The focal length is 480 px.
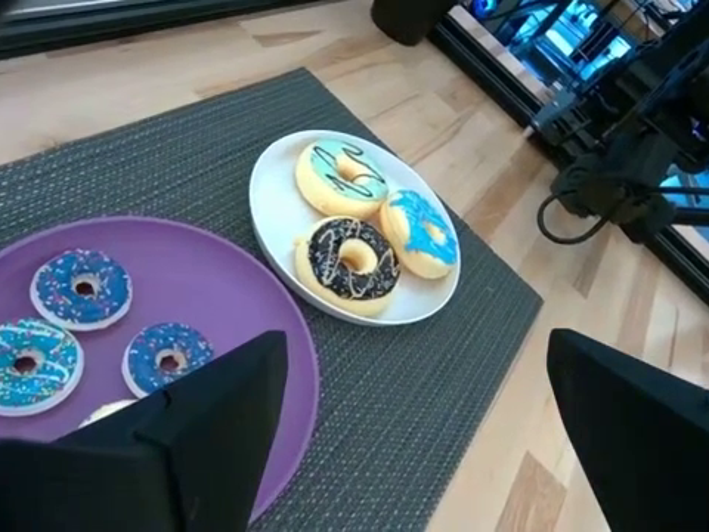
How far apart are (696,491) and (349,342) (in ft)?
0.994

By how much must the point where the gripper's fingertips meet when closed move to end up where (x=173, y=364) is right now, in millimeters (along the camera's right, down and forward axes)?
(-120, 37, 172)

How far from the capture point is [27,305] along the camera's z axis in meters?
0.261

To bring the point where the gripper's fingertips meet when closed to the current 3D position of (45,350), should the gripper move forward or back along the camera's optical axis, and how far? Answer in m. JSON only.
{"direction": "forward", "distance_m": 0.138}

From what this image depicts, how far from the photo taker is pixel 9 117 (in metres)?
0.330

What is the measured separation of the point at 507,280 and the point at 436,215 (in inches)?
4.60

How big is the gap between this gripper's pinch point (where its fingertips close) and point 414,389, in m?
0.266

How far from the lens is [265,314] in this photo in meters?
0.322

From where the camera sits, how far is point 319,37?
570 mm

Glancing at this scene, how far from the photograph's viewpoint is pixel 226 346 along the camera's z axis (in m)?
0.305

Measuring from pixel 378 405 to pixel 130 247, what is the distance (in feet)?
0.640

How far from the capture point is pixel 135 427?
6.4cm

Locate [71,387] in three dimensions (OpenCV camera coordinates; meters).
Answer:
(-0.142, 0.062, 0.246)

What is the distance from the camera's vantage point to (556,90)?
2.435ft

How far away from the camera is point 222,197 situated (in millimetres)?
377

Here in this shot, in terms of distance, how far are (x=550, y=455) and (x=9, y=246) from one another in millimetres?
415

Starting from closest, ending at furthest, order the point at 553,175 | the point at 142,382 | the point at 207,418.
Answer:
the point at 207,418, the point at 142,382, the point at 553,175

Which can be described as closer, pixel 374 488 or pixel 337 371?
pixel 374 488

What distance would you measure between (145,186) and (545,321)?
38.7 cm

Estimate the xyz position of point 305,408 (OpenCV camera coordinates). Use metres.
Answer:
(-0.030, 0.087, 0.292)

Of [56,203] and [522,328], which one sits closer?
[56,203]

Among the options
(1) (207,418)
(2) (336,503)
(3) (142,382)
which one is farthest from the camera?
(2) (336,503)

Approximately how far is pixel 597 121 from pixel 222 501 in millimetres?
696

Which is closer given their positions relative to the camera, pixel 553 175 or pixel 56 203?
pixel 56 203

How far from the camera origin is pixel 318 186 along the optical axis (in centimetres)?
38.8

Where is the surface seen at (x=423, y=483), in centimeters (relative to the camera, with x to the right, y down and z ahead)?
(4.7, 15.0, 32.4)

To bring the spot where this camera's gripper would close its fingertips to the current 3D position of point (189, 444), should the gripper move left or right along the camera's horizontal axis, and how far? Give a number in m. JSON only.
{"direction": "left", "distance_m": 0.038}
